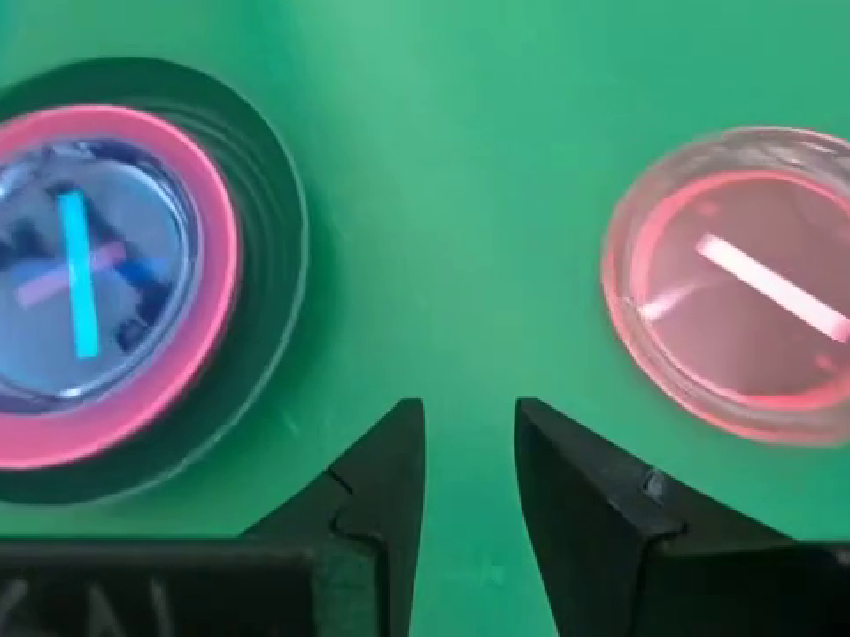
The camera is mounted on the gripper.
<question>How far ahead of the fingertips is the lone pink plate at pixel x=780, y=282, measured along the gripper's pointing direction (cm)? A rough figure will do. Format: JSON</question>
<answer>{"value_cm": 17}</answer>
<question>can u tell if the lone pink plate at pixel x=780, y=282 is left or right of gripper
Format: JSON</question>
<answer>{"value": "right"}</answer>
